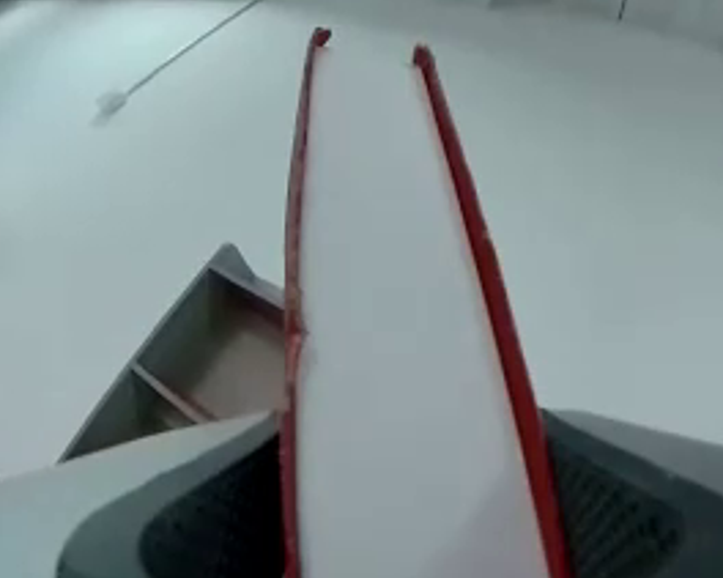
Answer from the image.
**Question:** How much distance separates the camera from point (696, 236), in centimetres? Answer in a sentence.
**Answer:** Relative to the camera, point (696, 236) sits at a depth of 75.2 centimetres.

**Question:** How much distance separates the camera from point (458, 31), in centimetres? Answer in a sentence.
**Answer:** Relative to the camera, point (458, 31) sits at a depth of 129.8 centimetres.

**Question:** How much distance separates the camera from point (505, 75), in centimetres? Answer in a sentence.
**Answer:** Relative to the camera, point (505, 75) sits at a depth of 112.8 centimetres.

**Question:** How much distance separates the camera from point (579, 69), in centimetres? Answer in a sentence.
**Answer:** Relative to the camera, point (579, 69) sits at a depth of 109.0 centimetres.

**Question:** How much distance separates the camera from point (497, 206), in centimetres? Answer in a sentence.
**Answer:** Relative to the camera, point (497, 206) sits at a depth of 89.7 centimetres.

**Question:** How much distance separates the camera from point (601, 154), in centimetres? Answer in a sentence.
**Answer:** Relative to the camera, point (601, 154) sits at a depth of 91.2 centimetres.

